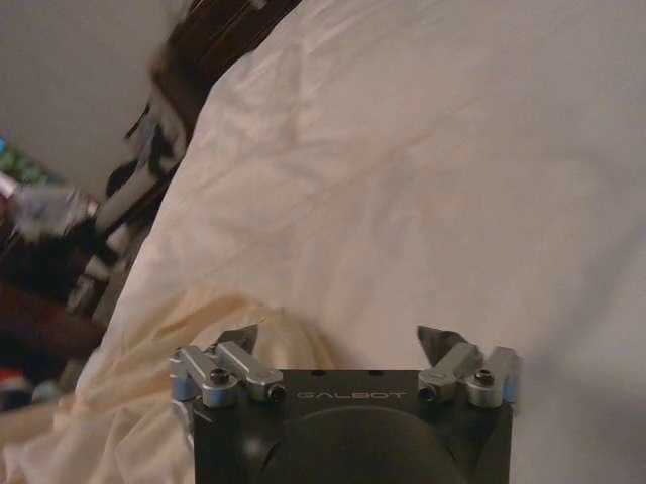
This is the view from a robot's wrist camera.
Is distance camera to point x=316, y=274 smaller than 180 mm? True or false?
False
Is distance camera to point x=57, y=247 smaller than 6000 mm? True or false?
True
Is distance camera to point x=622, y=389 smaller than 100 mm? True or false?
False
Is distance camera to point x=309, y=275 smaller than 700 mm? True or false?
True
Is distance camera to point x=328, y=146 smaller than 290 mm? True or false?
False
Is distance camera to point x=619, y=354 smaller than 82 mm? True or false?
False
